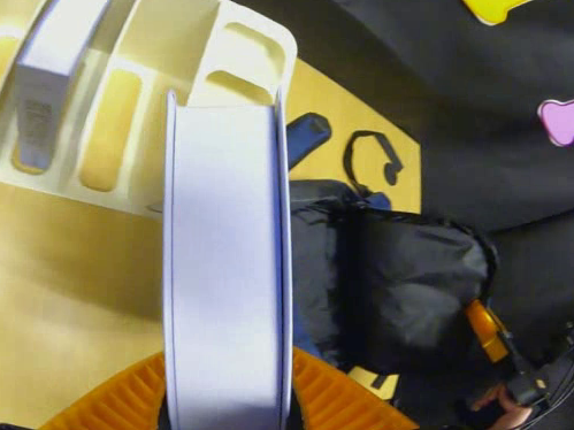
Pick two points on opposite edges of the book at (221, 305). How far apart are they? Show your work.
Real size: about 3.7 cm
Edge pixels: (162, 306), (291, 304)
Size in pixels = sqrt((291 - 162)^2 + (306 - 304)^2) = 129 px
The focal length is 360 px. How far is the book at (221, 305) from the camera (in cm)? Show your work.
Depth = focal length * real size / size in pixels = 360 * 3.7 / 129 = 10.3 cm
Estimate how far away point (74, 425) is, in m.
0.07
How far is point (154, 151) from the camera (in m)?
0.41
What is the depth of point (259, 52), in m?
0.32
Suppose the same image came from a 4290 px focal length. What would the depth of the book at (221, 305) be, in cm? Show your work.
Depth = focal length * real size / size in pixels = 4290 * 3.7 / 129 = 123.0 cm
